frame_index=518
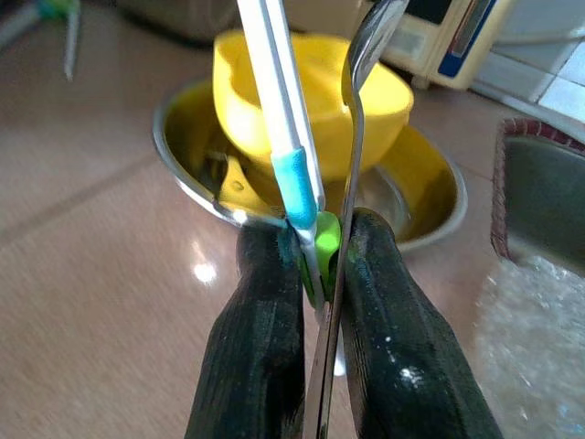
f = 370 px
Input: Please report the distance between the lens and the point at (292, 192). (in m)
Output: 0.083
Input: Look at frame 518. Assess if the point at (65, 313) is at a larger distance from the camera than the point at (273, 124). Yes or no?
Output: yes
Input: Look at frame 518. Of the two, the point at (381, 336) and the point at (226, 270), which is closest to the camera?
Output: point at (381, 336)
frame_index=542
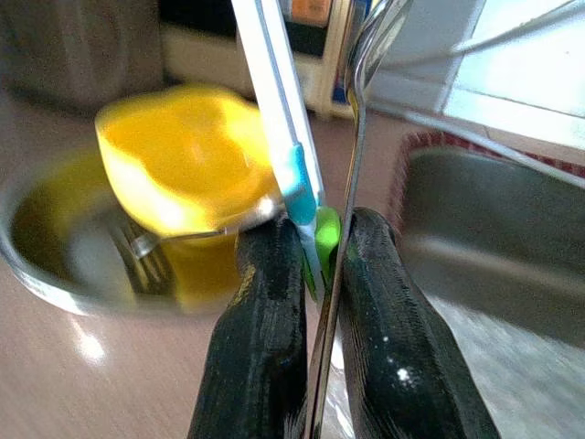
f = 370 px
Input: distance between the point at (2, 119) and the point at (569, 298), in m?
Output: 0.634
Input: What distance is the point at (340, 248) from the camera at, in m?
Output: 0.083
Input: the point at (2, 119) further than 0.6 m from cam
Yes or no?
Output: no
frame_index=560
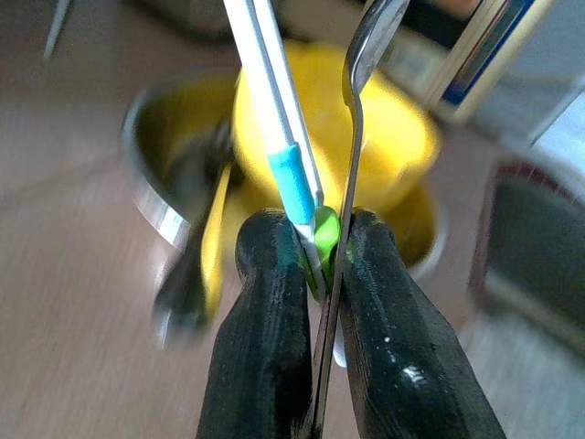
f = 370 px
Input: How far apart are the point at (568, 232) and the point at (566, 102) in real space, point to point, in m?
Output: 0.152
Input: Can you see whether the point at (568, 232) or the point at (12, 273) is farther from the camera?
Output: point at (568, 232)
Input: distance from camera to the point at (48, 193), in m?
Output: 0.162
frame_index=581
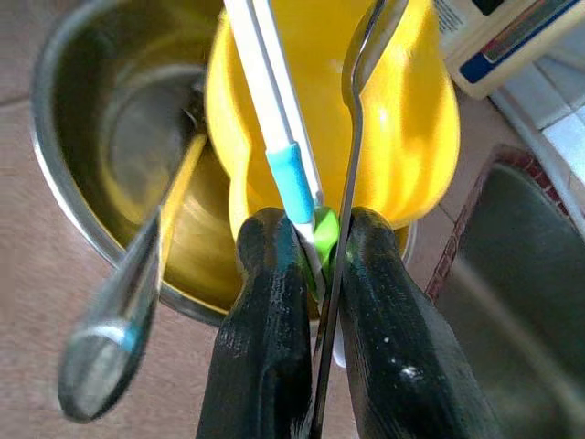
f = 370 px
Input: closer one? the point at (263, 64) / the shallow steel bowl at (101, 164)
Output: point at (263, 64)
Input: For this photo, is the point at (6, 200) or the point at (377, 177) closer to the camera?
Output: point at (6, 200)
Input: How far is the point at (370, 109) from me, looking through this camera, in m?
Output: 0.187
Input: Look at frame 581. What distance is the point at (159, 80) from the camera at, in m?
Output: 0.177
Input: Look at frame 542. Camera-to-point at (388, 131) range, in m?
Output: 0.415
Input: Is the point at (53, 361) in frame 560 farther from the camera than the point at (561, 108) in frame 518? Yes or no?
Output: no
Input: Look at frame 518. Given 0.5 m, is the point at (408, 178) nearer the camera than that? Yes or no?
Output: yes
